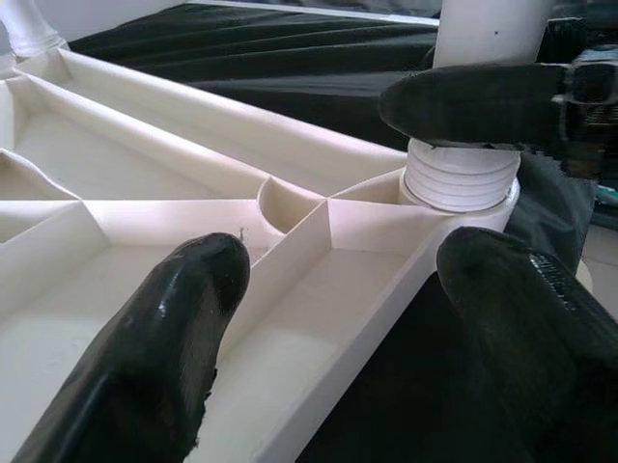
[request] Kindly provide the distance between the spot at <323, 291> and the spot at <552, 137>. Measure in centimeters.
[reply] 11.2
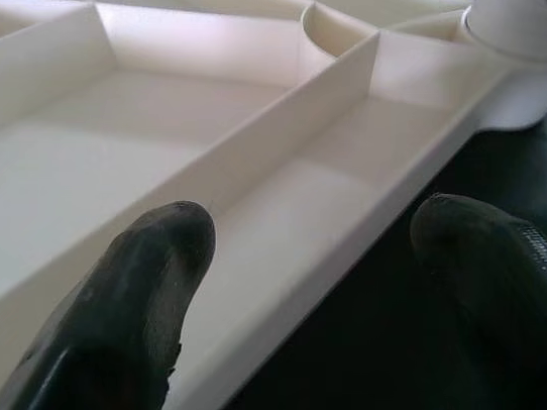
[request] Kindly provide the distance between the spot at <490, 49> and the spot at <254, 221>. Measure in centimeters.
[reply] 13.0
